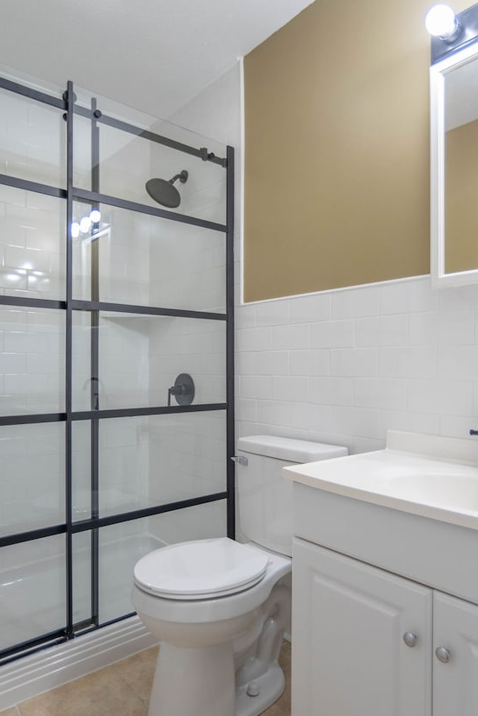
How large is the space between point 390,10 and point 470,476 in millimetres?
1569

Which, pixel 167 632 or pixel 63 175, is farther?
pixel 63 175

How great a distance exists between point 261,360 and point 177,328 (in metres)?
0.40

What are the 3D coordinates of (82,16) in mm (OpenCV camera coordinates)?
(-652, -1418, 2030)

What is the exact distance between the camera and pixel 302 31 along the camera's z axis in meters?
2.00

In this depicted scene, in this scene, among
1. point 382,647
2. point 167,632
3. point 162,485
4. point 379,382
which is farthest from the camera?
point 162,485

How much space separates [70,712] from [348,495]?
4.05ft

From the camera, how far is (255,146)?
7.31 ft

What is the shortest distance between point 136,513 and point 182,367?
659 mm

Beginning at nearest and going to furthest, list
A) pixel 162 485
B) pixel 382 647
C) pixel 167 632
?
pixel 382 647, pixel 167 632, pixel 162 485

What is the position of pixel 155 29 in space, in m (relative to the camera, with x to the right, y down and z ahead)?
(-0.36, -1.42, 2.11)

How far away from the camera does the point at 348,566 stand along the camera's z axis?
115 centimetres

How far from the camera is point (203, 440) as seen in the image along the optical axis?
88.2 inches

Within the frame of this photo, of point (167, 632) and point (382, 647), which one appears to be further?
point (167, 632)

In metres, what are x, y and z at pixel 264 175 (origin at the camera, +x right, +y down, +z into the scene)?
(0.12, -0.82, 2.17)

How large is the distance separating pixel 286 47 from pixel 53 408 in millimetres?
1785

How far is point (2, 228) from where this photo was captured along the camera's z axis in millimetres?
1755

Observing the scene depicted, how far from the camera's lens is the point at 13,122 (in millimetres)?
1727

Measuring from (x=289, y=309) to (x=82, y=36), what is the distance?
1517 millimetres

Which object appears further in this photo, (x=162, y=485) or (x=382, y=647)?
(x=162, y=485)

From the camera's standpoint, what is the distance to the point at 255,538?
185 centimetres

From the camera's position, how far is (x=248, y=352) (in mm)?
2239

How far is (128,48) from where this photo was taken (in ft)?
7.30
